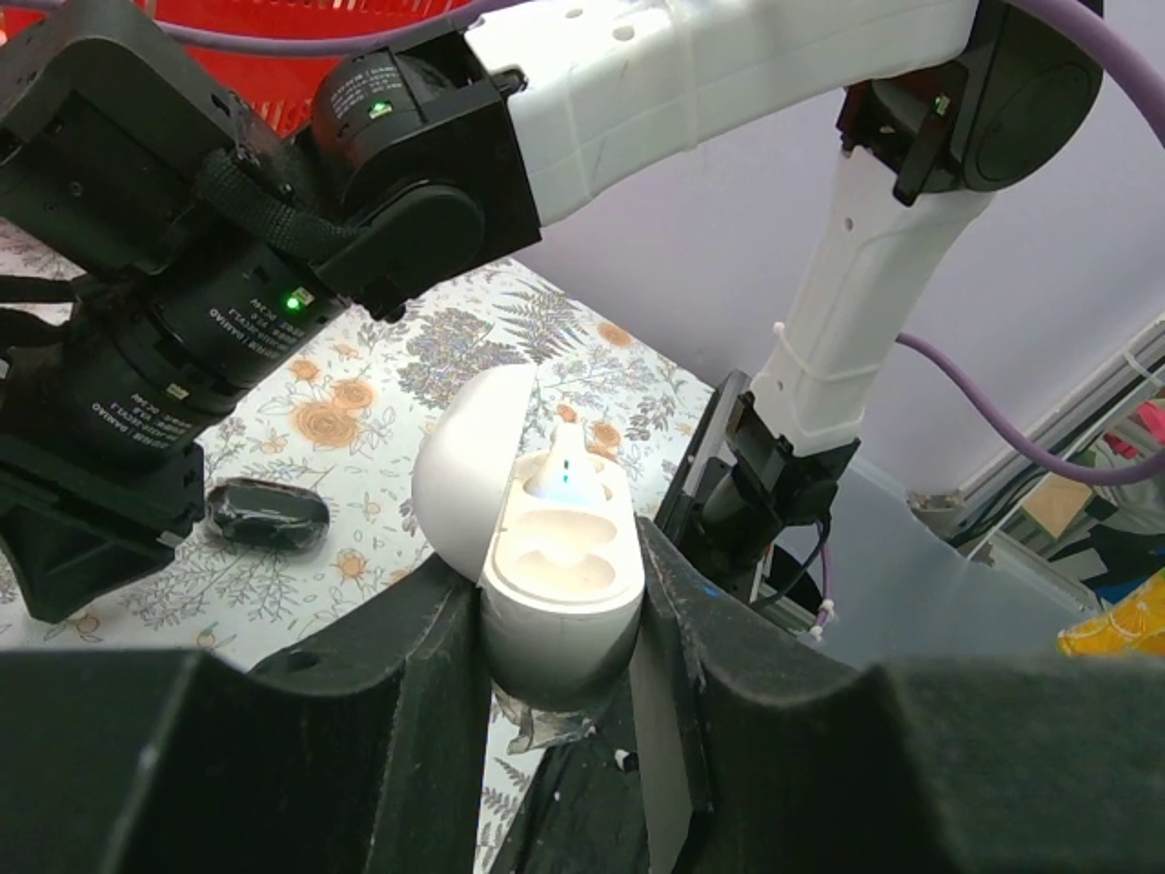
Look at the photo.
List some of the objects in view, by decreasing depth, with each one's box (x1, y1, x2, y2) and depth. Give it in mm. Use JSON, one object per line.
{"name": "yellow bag", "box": [1059, 572, 1165, 656], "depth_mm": 646}
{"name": "black computer mouse", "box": [208, 477, 329, 552], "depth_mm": 395}

